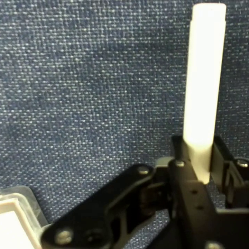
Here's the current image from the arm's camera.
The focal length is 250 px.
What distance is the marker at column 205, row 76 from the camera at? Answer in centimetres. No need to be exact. 14 cm
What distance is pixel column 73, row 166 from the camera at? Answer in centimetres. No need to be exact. 23 cm
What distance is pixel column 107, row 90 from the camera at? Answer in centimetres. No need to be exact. 20 cm
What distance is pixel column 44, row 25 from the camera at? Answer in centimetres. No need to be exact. 19 cm
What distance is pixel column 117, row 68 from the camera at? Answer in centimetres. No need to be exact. 20 cm
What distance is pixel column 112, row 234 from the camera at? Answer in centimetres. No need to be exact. 9 cm
